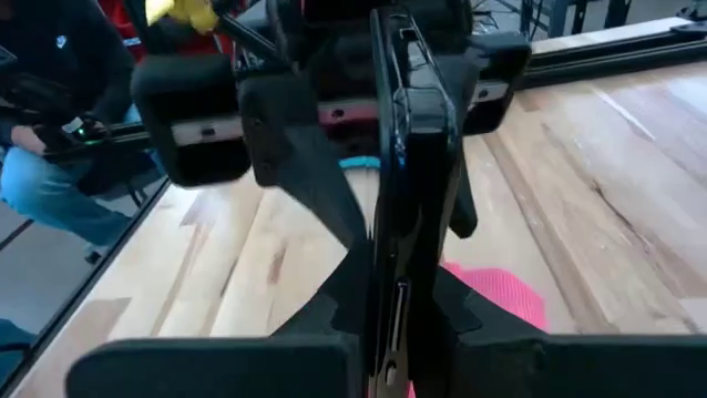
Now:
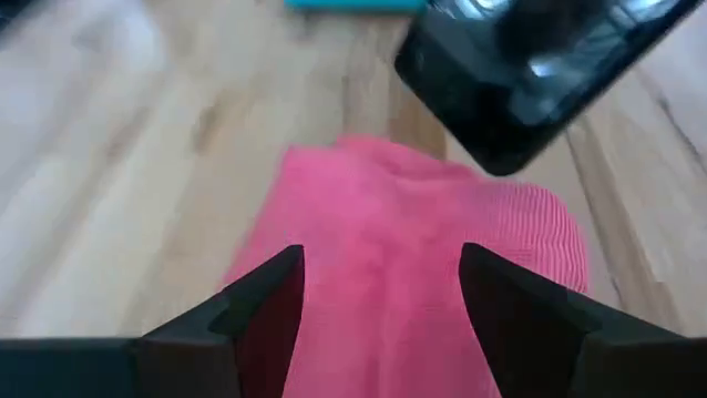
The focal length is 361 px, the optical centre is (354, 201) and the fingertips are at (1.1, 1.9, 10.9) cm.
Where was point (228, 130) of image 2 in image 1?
[291, 266]
